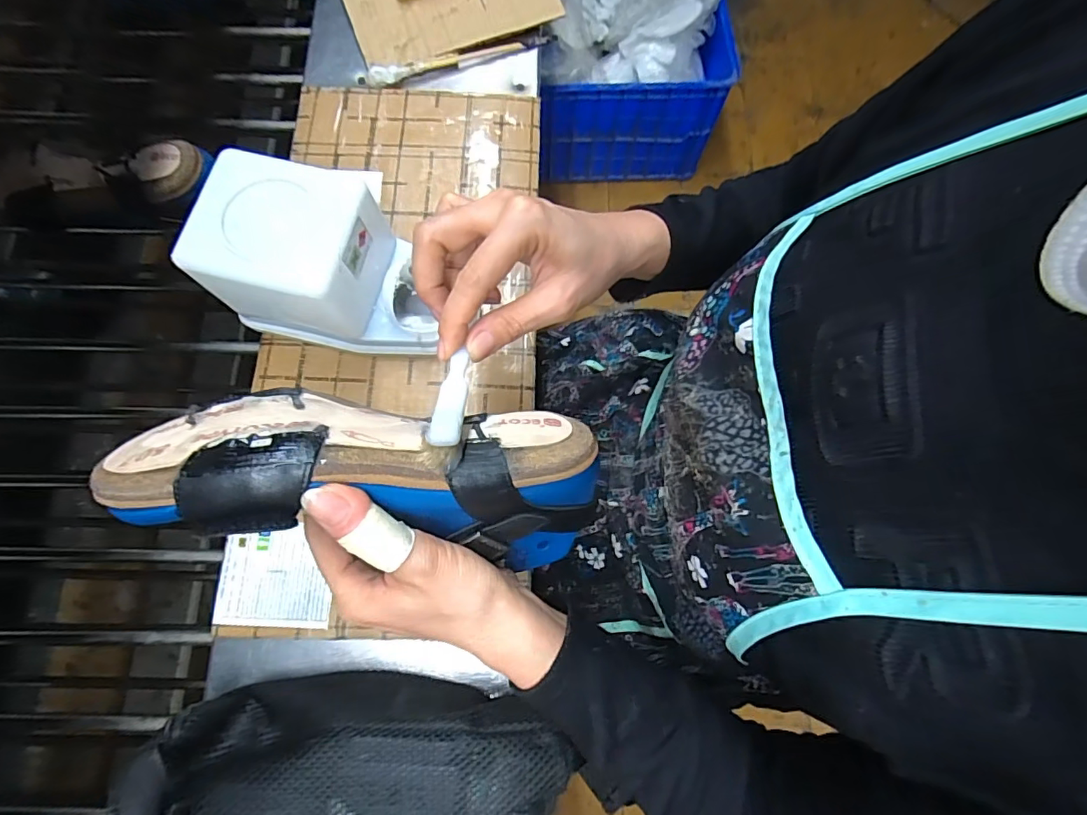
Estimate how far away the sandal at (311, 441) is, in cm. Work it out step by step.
Edges: (106, 454), (595, 495)
True size across the view: about 23.1 cm
Size in pixels = sqrt((595 - 106)^2 + (495 - 454)^2) = 491 px
Focal length: about 500 px
Distance from the camera = focal length * true size / size in pixels = 500 * 23.1 / 491 = 23.5 cm
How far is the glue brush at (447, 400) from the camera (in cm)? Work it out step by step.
Edges: (466, 350), (435, 448)
True size across the view: about 4.7 cm
Size in pixels = sqrt((466 - 435)^2 + (448 - 350)^2) = 103 px
Distance from the camera = focal length * true size / size in pixels = 500 * 4.7 / 103 = 22.8 cm
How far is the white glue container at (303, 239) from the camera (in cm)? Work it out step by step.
Edges: (171, 259), (423, 304)
True size across the view: about 19.7 cm
Size in pixels = sqrt((423 - 171)^2 + (304 - 259)^2) = 256 px
Distance from the camera = focal length * true size / size in pixels = 500 * 19.7 / 256 = 38.5 cm
